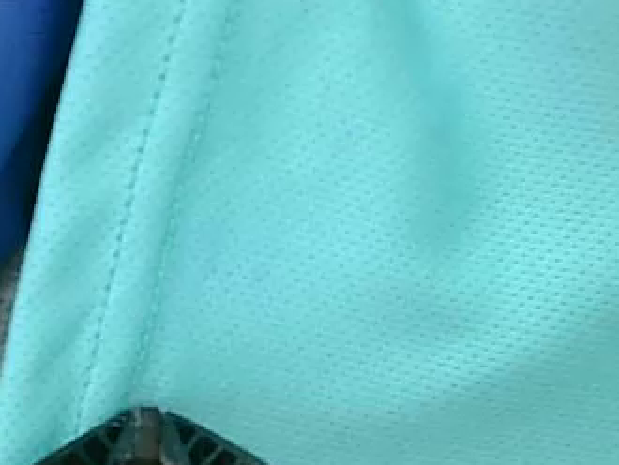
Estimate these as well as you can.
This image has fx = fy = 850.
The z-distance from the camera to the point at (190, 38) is 113 millimeters.
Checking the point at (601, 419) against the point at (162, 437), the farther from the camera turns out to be the point at (601, 419).
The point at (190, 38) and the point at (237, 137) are 15 millimeters apart.
